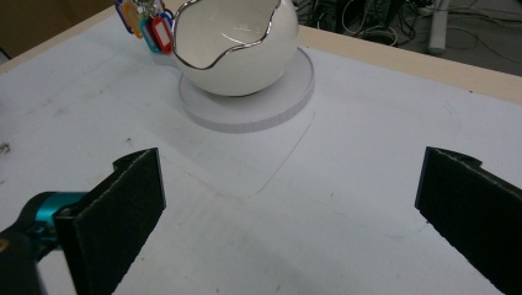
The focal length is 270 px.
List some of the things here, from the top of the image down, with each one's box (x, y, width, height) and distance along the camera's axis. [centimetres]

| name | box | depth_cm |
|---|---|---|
| white ceramic bowl | [172, 0, 126, 96] | 31.9 |
| colorful key tag | [122, 2, 21, 36] | 34.9 |
| black cable | [398, 2, 22, 43] | 147.1 |
| colorful key tag | [160, 10, 14, 18] | 34.9 |
| colorful key tag | [151, 16, 21, 38] | 34.1 |
| colorful key tag | [140, 17, 20, 36] | 34.4 |
| round grey disc | [180, 48, 134, 85] | 29.0 |

